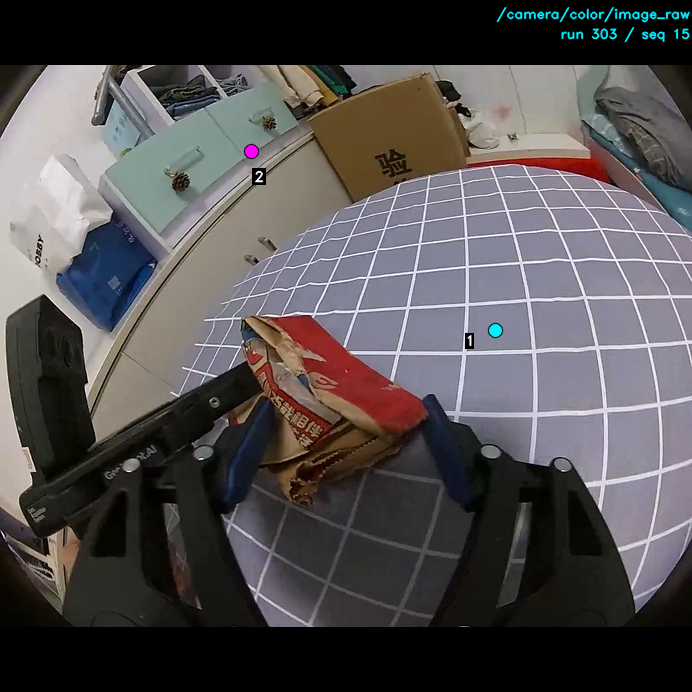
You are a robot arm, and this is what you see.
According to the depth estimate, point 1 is five inches from the camera.
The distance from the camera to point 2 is twenty-six inches.
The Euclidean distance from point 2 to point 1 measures thirty-four inches.
